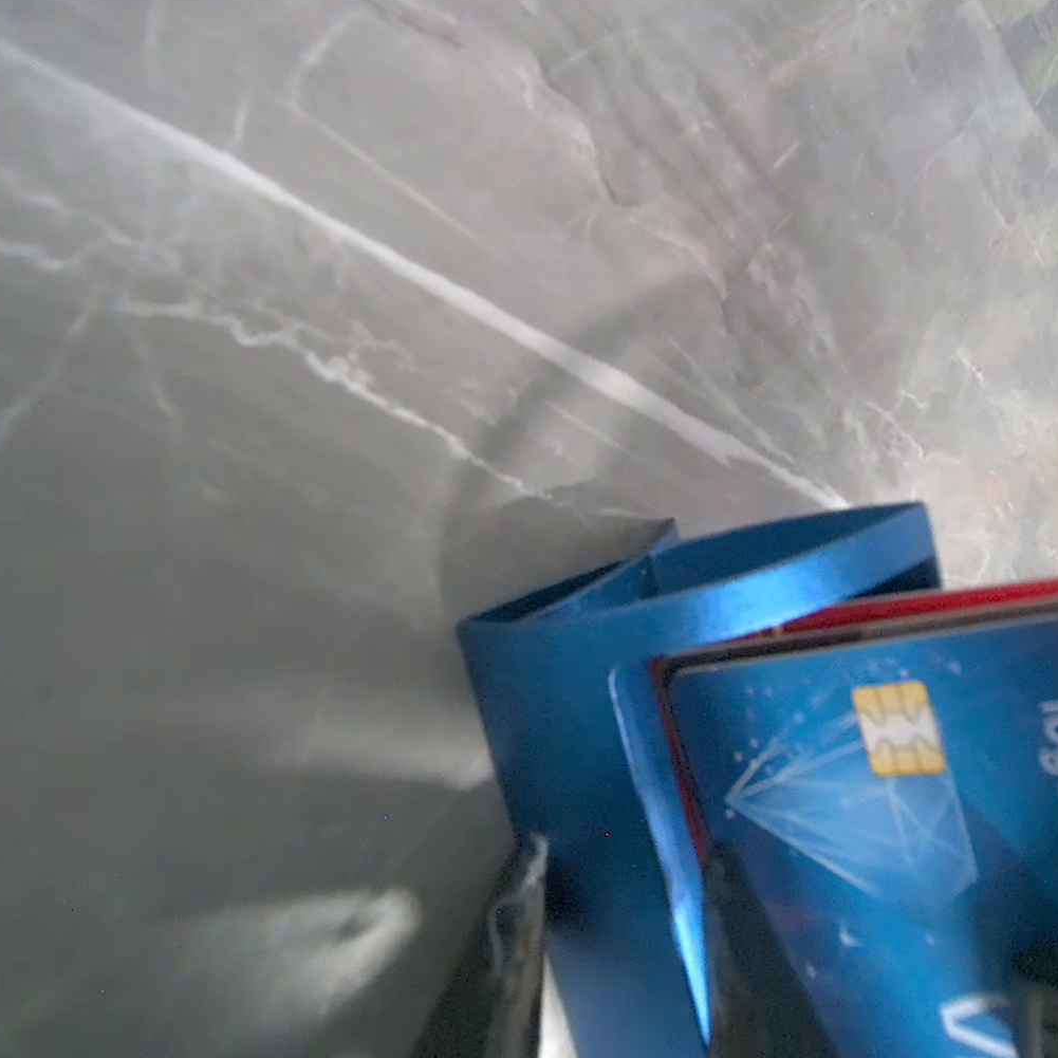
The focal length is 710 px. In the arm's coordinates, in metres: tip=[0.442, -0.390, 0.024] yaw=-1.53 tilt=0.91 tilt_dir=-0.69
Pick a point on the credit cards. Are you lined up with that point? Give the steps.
Credit cards: at (911, 774)
Where the gripper would land, going straight down: (634, 877)
Gap right in the picture ≈ 0.007 m
Gap up in the picture ≈ 0.018 m
Picture right, in the arm's axes = (cos(yaw), sin(yaw)) = (cos(-1.53), sin(-1.53)) = (0.041, -0.999)
Picture up, in the arm's axes = (-sin(yaw), cos(yaw)) = (0.999, 0.041)
Move = gap right × picture right + gap up × picture up = 0.007 × (0.041, -0.999) + 0.018 × (0.999, 0.041) = (0.018, -0.006) m
Target = tip + move = (0.442, -0.390) + (0.018, -0.006) = (0.460, -0.396) m
Length of the move = √(0.018² + (-0.006)²) = 0.019 m
Lined up (within 0.02 m)? 0.019 < 0.02, so yes
